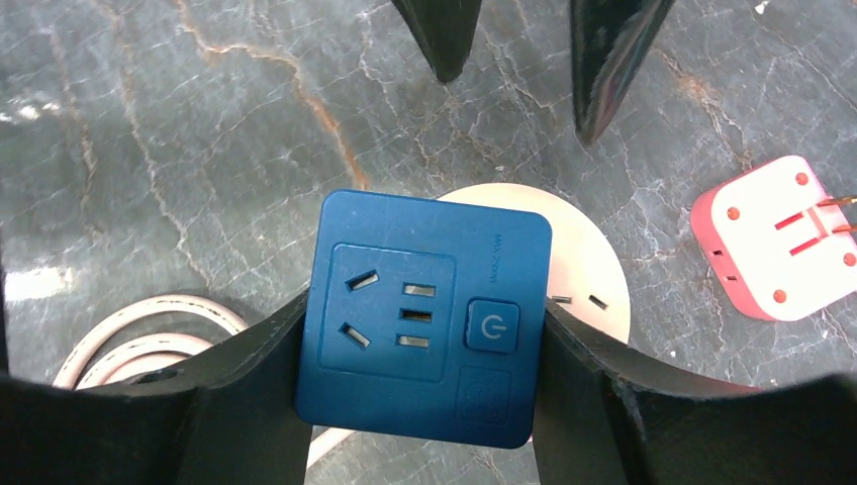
<question>If this image had been mistakenly mirrored left-to-right, on which side of the pink block near [763, 226] would the plug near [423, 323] appear, left or right?</question>
<answer>Right.</answer>
<question>If a depth cutoff kept only the closer of the plug and the pink block near [763, 226], would the plug be kept?</question>
<answer>Yes.</answer>
<question>If a robot asked for the item further left, in the camera's view, chose wrongly, which did it take, the plug or the pink block near [763, 226]?</question>
<answer>The pink block.</answer>
<question>Looking from the bottom of the picture upward, is the plug seen earlier than the pink block near [763, 226]?</question>
<answer>Yes.</answer>
<question>Reading the image from its top edge downward, does the plug come before the pink block near [763, 226]?</question>
<answer>No.</answer>
